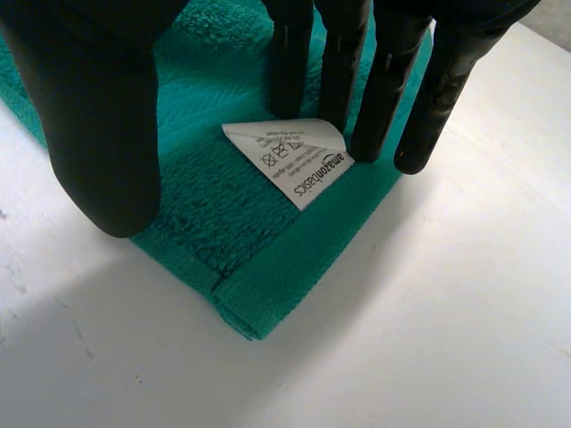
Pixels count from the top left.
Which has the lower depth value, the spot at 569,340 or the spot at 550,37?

The spot at 569,340

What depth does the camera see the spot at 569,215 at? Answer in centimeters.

27.5 cm

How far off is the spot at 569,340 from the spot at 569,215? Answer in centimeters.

11.3 cm

